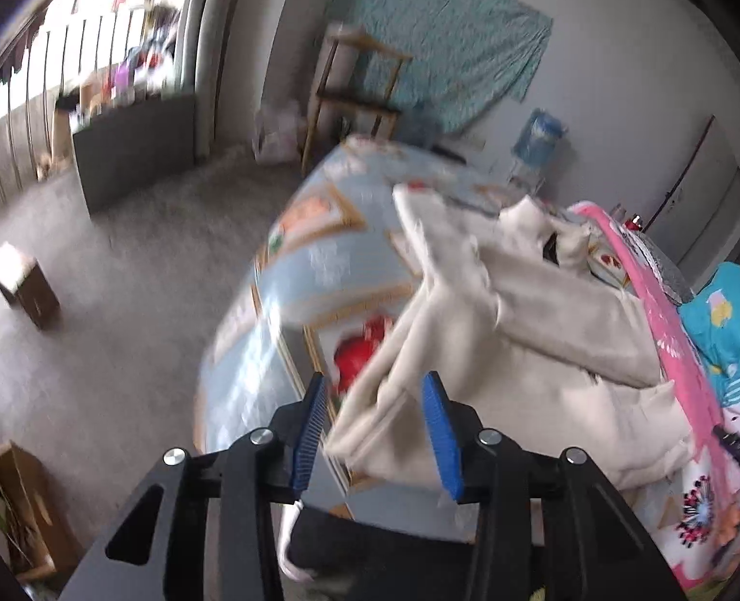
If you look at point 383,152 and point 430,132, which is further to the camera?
point 430,132

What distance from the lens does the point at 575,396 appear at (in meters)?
0.21

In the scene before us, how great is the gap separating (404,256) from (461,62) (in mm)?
1886

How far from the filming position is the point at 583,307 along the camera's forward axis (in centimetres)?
33.3

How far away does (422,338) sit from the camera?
19.3cm

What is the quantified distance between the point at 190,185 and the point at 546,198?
7.514 ft

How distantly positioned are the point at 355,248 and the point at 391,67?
1858 millimetres

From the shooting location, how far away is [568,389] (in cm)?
22.6

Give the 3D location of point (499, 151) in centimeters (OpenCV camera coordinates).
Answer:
(89.4, -104.1, 174.1)

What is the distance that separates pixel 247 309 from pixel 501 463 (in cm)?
22.8

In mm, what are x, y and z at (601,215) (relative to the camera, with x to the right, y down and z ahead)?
(726, -275, 698)

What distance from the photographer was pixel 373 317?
0.23 m

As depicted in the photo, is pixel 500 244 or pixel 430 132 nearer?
pixel 500 244

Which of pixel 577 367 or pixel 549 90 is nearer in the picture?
pixel 577 367

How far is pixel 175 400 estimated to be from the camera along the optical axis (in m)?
0.55

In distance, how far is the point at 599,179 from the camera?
1641mm

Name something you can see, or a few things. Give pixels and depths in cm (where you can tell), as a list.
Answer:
- cream garment (539, 332): 25.2 cm
- carpeted floor (129, 273): 70.3 cm
- small cardboard box (25, 284)
- bed (293, 273): 25.1 cm
- wooden shelf (355, 100): 114.9 cm

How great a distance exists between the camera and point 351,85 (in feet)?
5.11
